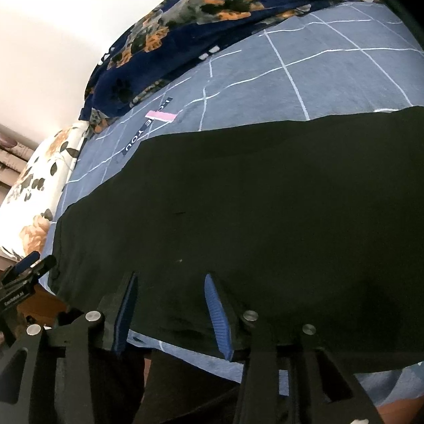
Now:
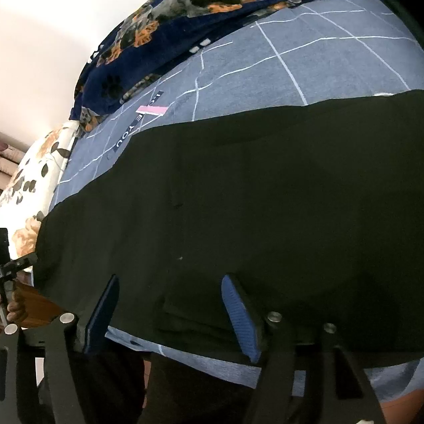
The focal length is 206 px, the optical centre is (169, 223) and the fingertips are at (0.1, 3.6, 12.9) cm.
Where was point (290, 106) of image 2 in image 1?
[291, 120]
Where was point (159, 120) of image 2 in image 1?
[168, 127]
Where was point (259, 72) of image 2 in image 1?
[264, 83]
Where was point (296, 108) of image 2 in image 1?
[298, 122]
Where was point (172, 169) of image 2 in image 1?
[178, 180]
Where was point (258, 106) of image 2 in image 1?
[260, 119]
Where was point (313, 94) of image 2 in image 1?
[315, 108]
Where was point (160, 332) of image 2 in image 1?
[161, 329]
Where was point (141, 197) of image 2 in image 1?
[149, 205]
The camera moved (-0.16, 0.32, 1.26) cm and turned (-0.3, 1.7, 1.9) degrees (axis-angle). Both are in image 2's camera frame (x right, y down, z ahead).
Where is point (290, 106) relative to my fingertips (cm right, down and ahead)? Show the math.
Same point in image 1: (291, 120)
Lens distortion: too large to triangulate
Estimated depth ≈ 11.8 cm
Right of the camera ≈ 9.3 cm
Down from the camera ≈ -9.1 cm
Offset = (right, down, depth) - fingertips = (9.3, -9.1, 11.8) - (0.1, 3.6, 12.9) = (9.2, -12.7, -1.1) cm
Is that point where the fingertips would close? no
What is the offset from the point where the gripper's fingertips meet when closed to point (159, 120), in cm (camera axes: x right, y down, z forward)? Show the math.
Same point in image 1: (168, 127)
Lens distortion: too large to triangulate
Estimated depth ≈ 26.6 cm
Right of the camera ≈ -1.4 cm
Down from the camera ≈ -14.7 cm
Offset = (right, down, depth) - fingertips = (-1.4, -14.7, 26.6) - (0.1, 3.6, 12.9) = (-1.5, -18.3, 13.7) cm
Is that point where the fingertips would close? no
